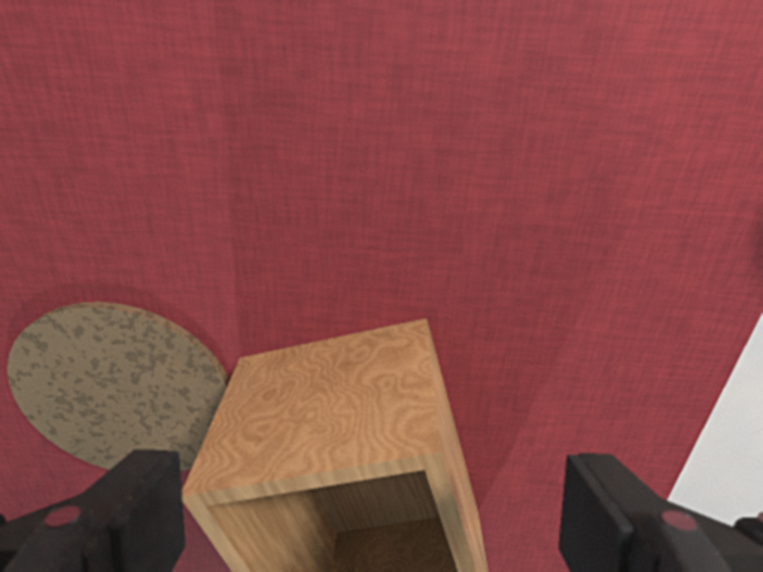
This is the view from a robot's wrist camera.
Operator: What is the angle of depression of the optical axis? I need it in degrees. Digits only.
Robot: 61
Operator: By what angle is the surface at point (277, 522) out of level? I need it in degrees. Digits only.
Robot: 90
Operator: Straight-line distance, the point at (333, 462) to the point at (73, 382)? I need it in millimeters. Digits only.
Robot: 128
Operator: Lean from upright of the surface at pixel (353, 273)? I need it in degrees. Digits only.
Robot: 90
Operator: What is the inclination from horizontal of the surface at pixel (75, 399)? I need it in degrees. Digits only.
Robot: 0
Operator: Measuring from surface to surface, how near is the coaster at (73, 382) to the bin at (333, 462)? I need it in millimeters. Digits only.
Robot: 9
